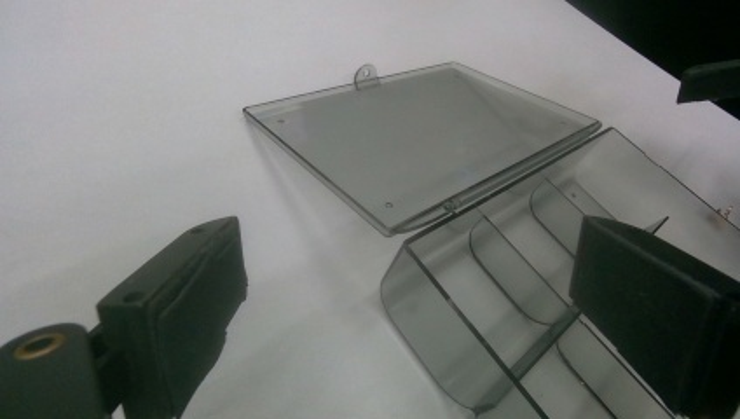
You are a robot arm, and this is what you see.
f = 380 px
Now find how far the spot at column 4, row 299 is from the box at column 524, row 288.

around 219 mm

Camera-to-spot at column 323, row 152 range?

around 215 mm

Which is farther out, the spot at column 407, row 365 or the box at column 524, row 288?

the box at column 524, row 288

